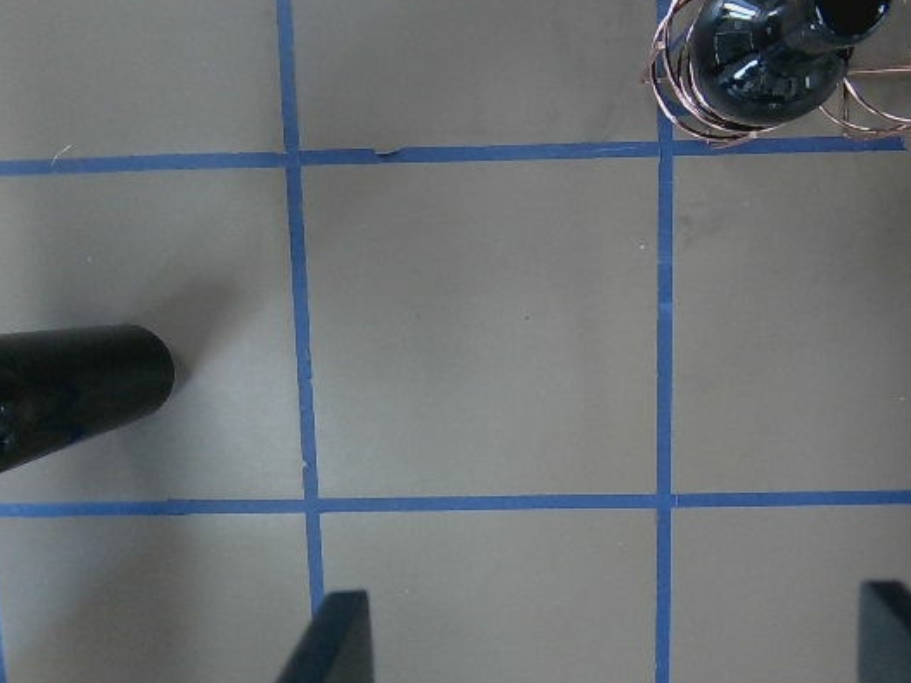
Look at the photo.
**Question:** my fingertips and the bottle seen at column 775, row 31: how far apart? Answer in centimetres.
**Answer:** It measures 24.2 centimetres.

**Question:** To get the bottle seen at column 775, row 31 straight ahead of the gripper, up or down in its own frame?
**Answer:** It's up in the gripper's frame.

